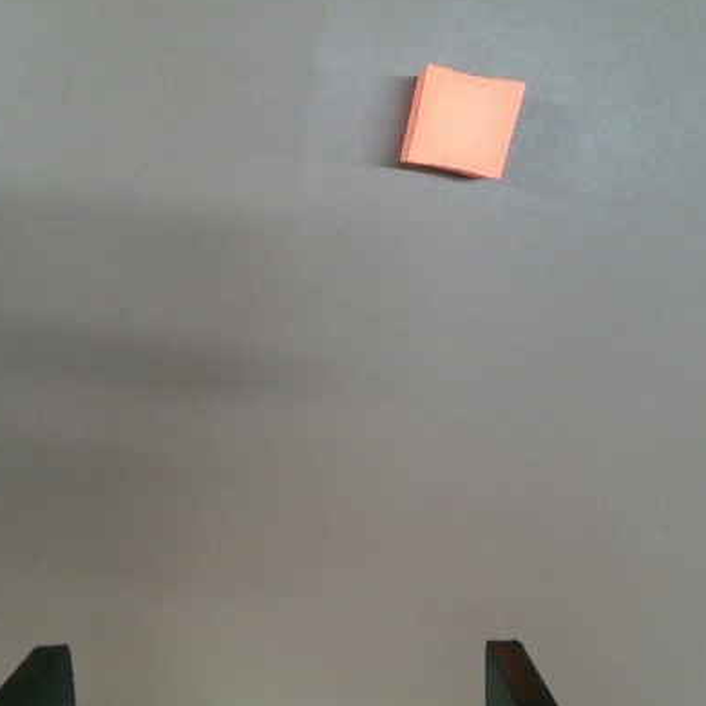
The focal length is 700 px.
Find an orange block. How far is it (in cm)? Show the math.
Position in the image: (462, 122)
Opposite edges: (453, 173), (471, 75)
Span in the image = √((471 − 453)² + (173 − 75)²) = 100 px
True span ≈ 5.9 cm
Distance from the camera = focal length × true span ÷ span in the image = 700 × 5.9 ÷ 100 = 41.3 cm
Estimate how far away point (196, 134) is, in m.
0.502
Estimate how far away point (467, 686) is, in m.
0.651
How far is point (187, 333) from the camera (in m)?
0.550
